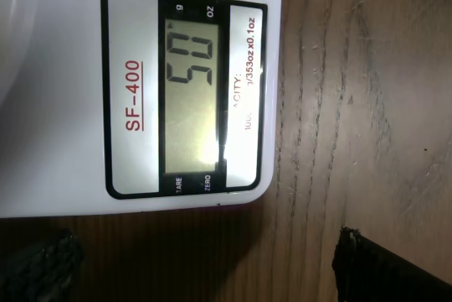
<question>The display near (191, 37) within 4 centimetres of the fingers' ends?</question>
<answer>no</answer>
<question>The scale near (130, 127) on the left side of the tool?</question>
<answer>yes</answer>
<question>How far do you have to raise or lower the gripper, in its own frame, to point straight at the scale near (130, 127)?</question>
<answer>up: 4.0 centimetres</answer>
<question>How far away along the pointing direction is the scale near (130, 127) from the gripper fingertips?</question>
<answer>about 1.3 centimetres</answer>
